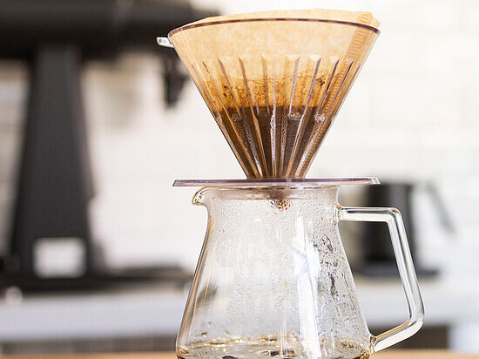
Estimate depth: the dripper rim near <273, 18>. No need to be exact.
I'd estimate 73 cm.
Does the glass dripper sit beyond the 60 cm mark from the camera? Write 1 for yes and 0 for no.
1
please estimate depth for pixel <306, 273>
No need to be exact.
Somewhere near 75 cm.
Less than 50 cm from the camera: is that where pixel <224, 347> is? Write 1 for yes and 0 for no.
0
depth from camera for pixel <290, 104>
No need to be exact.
It's roughly 76 cm from the lens.
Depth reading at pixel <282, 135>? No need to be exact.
Estimated at 77 cm.
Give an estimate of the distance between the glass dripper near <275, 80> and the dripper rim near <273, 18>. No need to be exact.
I'd say 4 cm.
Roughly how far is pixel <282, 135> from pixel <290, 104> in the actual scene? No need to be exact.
Approximately 2 cm.
